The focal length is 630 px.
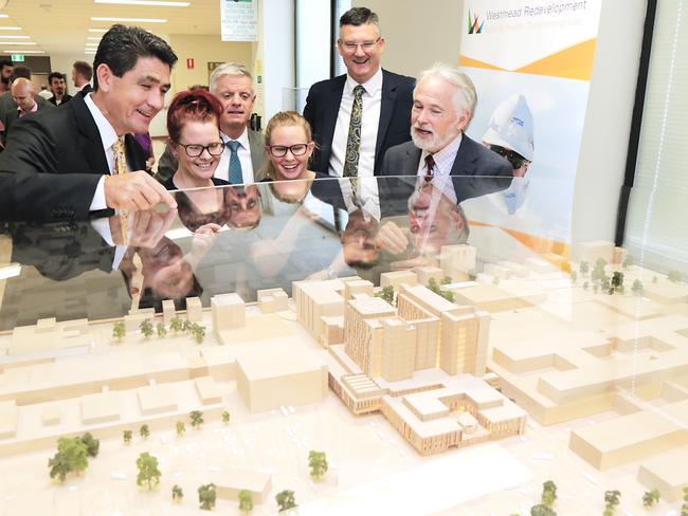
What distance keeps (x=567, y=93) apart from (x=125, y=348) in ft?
12.3

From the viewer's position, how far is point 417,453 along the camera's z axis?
2018 mm

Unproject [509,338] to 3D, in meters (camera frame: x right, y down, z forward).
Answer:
(0.72, 0.35, 2.72)

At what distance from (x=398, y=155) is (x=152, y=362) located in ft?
8.12

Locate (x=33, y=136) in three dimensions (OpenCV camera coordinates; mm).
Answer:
(-1571, -613, 3174)

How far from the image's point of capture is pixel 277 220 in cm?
339

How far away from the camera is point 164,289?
9.50 ft

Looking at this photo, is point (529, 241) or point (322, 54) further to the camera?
point (322, 54)

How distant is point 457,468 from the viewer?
1.91 meters

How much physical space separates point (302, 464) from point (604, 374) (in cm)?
123

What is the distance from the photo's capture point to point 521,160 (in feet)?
17.4

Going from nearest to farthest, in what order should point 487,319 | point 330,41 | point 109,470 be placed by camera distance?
point 109,470, point 487,319, point 330,41

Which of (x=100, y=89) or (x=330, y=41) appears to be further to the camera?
(x=330, y=41)

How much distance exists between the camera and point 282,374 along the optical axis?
2.28 meters

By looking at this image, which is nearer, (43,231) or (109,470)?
(109,470)

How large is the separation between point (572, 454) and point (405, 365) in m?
0.66

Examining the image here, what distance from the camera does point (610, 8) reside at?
457 cm

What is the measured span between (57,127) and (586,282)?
2838 mm

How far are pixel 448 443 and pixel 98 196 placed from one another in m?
1.85

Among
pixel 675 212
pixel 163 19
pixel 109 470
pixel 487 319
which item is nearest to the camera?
pixel 109 470

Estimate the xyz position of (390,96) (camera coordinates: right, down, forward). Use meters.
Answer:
(0.36, -1.26, 4.89)

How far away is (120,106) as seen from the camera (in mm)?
3312

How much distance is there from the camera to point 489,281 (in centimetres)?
319
